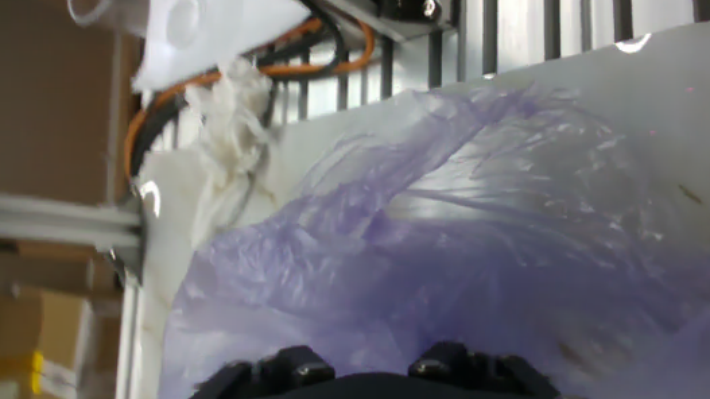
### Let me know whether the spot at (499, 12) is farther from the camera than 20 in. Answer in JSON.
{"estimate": false}

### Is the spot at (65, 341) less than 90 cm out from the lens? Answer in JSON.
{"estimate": false}

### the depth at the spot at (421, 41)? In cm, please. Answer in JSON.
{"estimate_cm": 40.8}

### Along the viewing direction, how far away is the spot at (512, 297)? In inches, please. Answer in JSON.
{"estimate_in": 11.8}

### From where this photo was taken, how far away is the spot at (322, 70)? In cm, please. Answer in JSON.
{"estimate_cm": 45.0}

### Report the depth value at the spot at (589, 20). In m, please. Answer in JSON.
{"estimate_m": 0.338}

